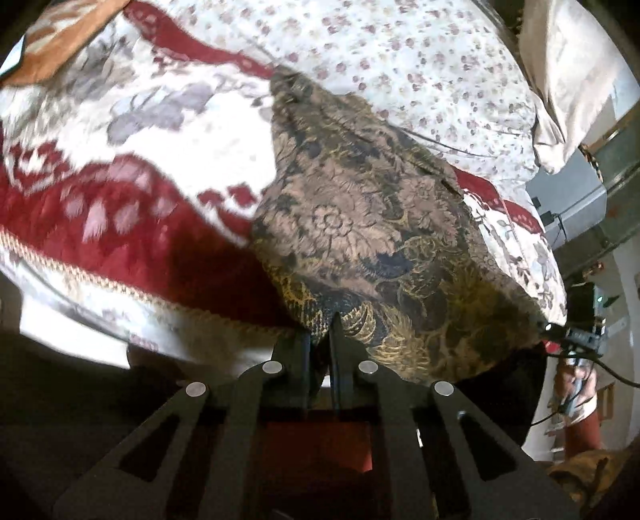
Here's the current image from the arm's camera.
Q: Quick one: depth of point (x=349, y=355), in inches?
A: Approx. 3.5 inches
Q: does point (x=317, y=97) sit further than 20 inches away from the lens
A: Nope
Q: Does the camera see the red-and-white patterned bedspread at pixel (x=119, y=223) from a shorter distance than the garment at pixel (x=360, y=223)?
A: Yep
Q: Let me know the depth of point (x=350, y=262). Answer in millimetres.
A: Approx. 205 millimetres
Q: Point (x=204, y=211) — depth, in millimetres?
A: Approx. 172 millimetres
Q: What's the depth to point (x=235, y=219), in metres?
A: Approx. 0.184 metres
